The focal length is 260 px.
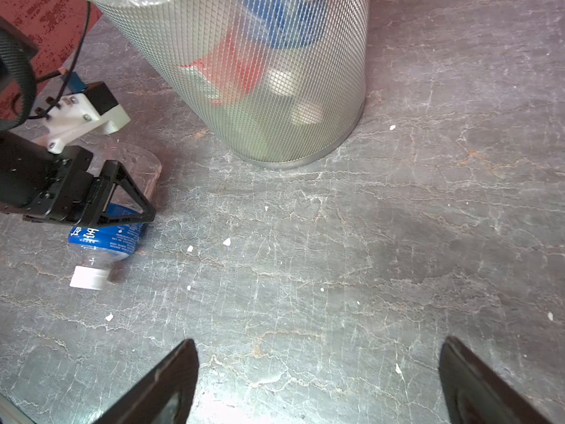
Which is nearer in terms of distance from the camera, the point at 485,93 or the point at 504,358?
the point at 504,358

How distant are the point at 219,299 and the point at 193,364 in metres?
0.216

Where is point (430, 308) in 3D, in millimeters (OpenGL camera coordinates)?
(141, -85, -239)

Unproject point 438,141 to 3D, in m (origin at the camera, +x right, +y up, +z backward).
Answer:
(0.185, 0.078, -0.290)

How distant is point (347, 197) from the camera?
0.302m

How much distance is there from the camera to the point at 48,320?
0.368m

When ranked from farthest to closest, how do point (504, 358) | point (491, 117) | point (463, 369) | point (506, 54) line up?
point (506, 54) > point (491, 117) > point (504, 358) > point (463, 369)

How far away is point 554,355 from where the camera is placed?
0.652 ft

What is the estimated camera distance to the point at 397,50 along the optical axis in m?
0.352

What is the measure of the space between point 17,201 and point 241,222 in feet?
0.643

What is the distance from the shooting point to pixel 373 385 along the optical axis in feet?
0.772

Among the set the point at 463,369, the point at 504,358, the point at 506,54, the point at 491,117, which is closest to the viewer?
the point at 463,369

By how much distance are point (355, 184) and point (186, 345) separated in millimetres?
249

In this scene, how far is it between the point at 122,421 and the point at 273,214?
26.0 cm

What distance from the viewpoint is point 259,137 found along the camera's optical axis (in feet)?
0.896

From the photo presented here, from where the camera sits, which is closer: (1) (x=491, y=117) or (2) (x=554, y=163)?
(2) (x=554, y=163)

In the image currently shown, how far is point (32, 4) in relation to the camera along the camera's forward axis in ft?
1.870

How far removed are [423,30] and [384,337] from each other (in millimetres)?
384

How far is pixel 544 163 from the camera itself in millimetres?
246

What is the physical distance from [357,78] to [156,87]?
0.358 metres

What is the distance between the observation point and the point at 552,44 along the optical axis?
0.285 m

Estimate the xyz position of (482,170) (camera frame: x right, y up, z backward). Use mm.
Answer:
(219, 43, -264)

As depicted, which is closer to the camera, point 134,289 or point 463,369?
point 463,369
